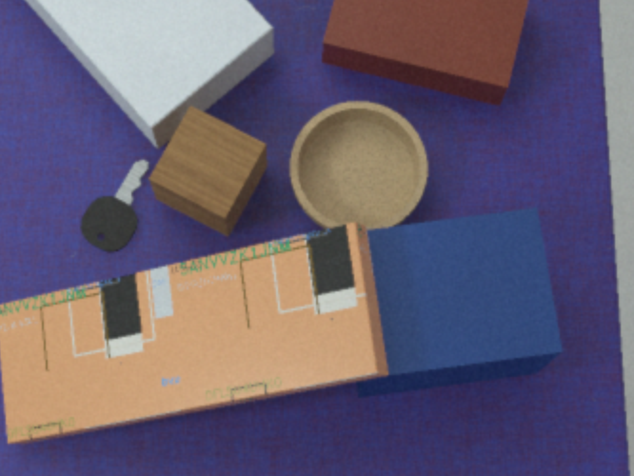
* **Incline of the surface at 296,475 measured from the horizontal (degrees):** 0
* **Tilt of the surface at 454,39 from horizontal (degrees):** 0
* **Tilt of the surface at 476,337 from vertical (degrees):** 90
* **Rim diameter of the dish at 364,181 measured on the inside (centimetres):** 6.1
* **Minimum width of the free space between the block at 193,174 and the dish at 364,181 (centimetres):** 1.2
